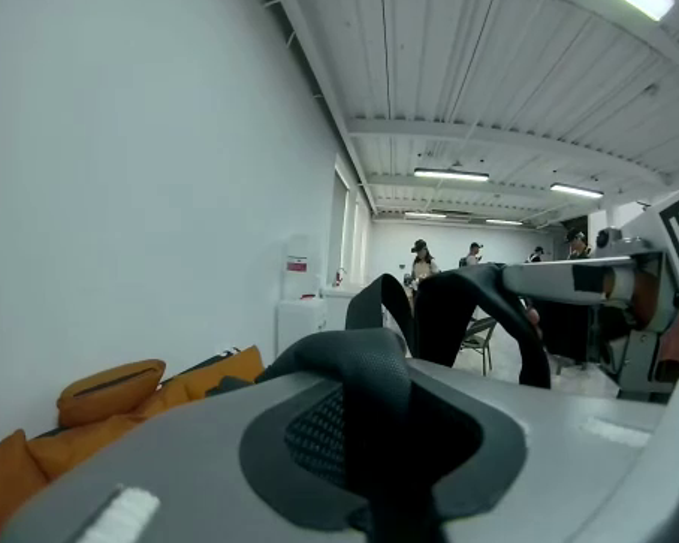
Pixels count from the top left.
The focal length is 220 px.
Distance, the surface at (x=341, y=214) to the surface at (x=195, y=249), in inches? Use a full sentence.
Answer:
From the surface at (x=341, y=214) to the surface at (x=195, y=249) it is 134.5 in.
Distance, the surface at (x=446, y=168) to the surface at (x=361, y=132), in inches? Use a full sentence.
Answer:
From the surface at (x=446, y=168) to the surface at (x=361, y=132) it is 78.1 in.
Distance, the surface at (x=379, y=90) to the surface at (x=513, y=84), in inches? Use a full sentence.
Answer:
From the surface at (x=379, y=90) to the surface at (x=513, y=84) it is 54.6 in.
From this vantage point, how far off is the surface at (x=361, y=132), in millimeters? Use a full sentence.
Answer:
From the viewpoint of this photo, the surface at (x=361, y=132) is 2469 mm away.
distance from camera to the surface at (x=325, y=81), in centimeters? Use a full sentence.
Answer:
From where the picture was taken, the surface at (x=325, y=81) is about 164.8 cm away.
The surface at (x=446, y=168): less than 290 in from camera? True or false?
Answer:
True
